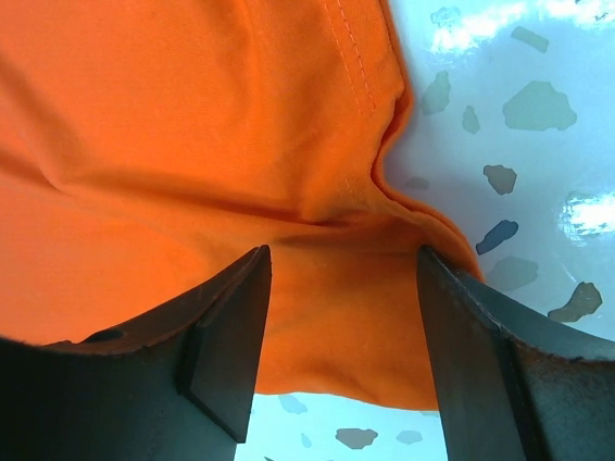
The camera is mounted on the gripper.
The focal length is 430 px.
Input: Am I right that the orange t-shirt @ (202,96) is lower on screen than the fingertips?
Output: no
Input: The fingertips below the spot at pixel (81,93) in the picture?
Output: yes
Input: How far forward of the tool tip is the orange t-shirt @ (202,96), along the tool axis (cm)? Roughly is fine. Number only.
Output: 6
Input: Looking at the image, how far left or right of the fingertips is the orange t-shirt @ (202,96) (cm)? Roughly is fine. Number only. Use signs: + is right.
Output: -5
